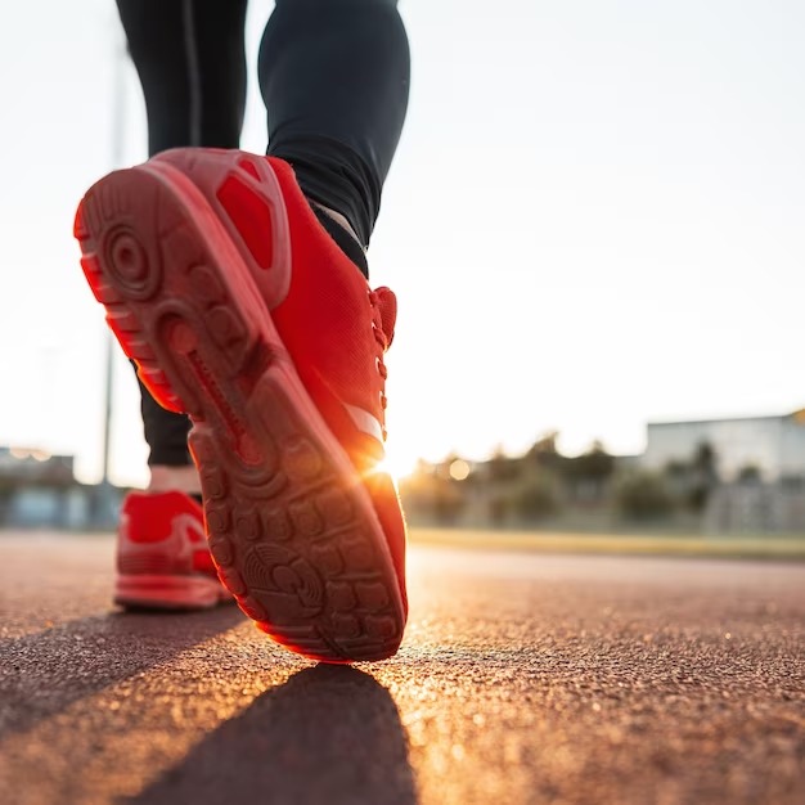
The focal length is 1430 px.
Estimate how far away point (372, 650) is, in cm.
69.2
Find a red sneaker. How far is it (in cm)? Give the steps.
Position in the image: (264, 385)
Opposite edges: (171, 153), (372, 659)
Apparent span = √((372 - 171)² + (659 - 153)²) = 544 px
Actual span ≈ 26.0 cm
Depth = focal length × actual span / apparent span = 1430 × 26.0 / 544 = 68.3 cm
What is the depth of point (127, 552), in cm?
95.4
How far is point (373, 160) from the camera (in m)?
0.832
